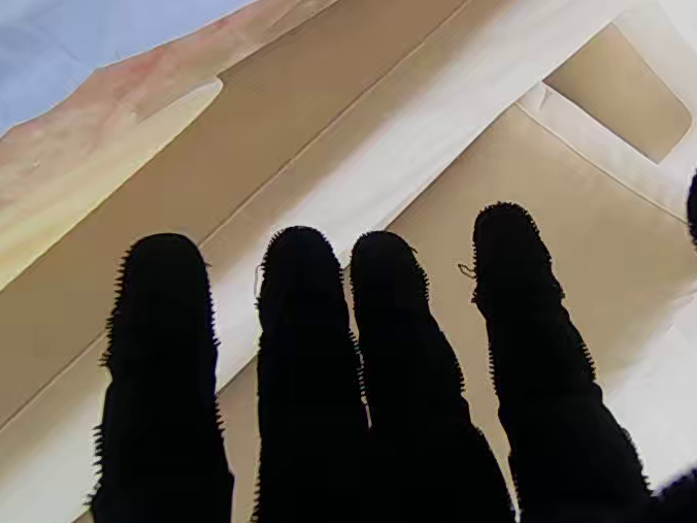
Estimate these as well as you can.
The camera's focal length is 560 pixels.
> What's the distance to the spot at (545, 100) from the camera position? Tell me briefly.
Close to 431mm.
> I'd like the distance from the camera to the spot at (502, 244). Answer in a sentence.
The camera is 123mm from the spot at (502, 244).
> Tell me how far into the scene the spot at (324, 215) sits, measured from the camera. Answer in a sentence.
The spot at (324, 215) sits about 397mm away.
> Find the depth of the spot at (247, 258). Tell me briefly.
Somewhere near 393mm.
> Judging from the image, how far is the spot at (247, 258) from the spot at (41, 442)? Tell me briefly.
Around 159mm.
